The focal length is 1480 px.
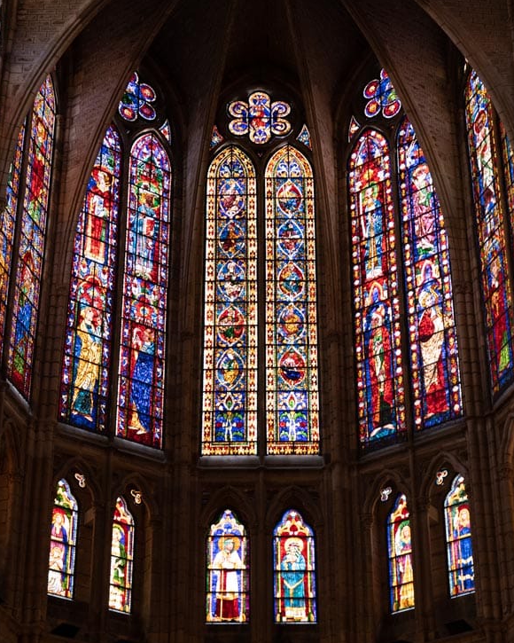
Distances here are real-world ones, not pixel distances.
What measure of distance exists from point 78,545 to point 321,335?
18.4 feet

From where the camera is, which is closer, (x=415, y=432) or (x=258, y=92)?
(x=415, y=432)

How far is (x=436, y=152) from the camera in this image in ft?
80.7

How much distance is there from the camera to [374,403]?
24189 millimetres

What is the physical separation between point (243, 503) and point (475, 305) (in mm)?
4826

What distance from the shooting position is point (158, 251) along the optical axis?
84.5 ft

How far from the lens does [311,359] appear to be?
82.3ft

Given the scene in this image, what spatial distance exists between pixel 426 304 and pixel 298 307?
2418 mm

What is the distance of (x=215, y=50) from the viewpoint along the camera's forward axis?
26326 millimetres

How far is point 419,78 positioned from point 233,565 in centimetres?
886

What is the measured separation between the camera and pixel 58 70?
2564 centimetres

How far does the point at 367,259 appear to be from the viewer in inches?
1001

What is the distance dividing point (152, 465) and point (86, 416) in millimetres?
1316

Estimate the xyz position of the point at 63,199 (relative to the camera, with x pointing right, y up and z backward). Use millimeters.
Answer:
(-3217, 2032, -24522)

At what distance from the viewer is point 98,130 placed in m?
24.9

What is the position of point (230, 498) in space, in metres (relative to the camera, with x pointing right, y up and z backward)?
(-0.42, -2.82, -23.60)

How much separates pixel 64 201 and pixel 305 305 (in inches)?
177

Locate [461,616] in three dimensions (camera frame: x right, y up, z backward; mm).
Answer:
(2984, -4310, -21680)

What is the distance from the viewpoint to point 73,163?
81.3 feet
